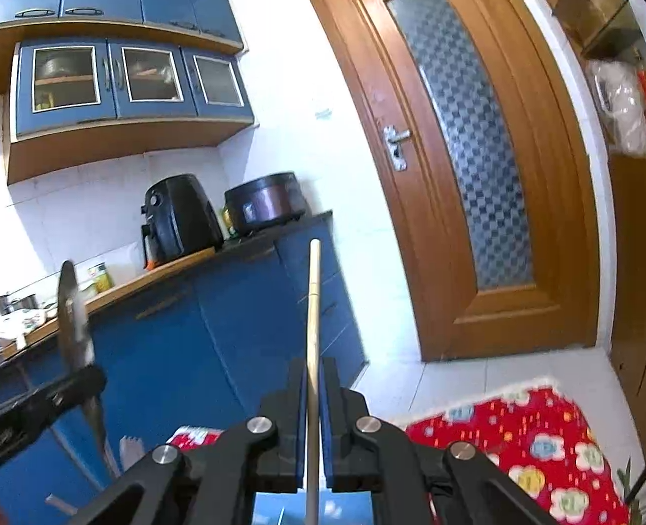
Q: Depth to the spot at pixel <423, 348>, please. Answer in mm.
A: That's 1333mm.
Q: Estimate how far from the lens the spot at pixel <144, 290> is. Answer in mm.
A: 604mm or so.
Q: Tell me how far into the scene the spot at pixel <310, 209> sits, measured from the camera. Answer in mm.
A: Approximately 1407mm.
Q: The spot at pixel <409, 215> — depth? Answer in mm.
A: The spot at pixel <409, 215> sits about 1190mm away.
Q: If I'm looking through this camera, how far away is the spot at pixel <401, 396>? Answer in mm.
A: Depth: 1182mm.
